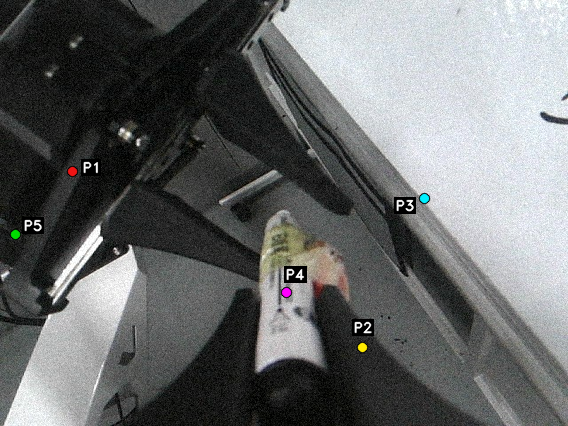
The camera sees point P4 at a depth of 0.106 meters.
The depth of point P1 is 0.146 meters.
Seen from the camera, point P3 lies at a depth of 0.286 meters.
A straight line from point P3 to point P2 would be 0.219 meters long.
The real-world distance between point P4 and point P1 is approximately 0.088 meters.
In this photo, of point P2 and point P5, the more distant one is point P5.
